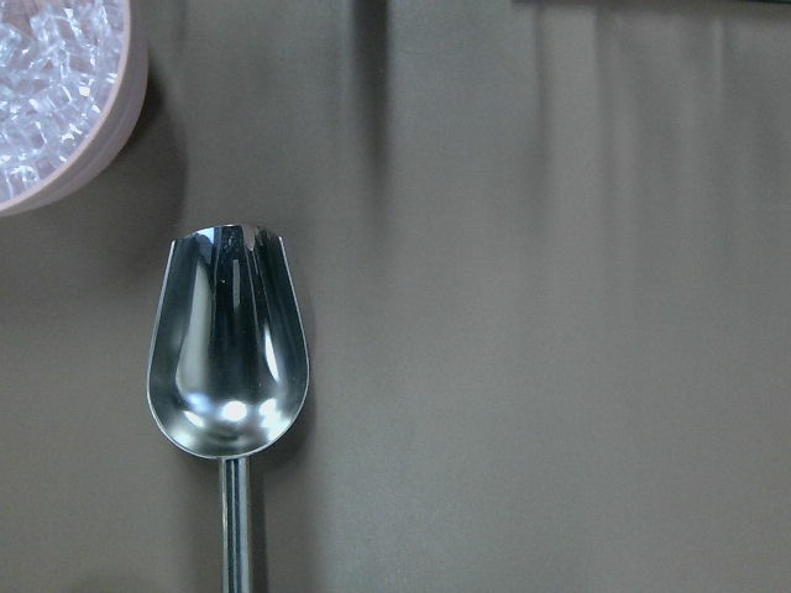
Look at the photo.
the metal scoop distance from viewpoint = 0.357 meters
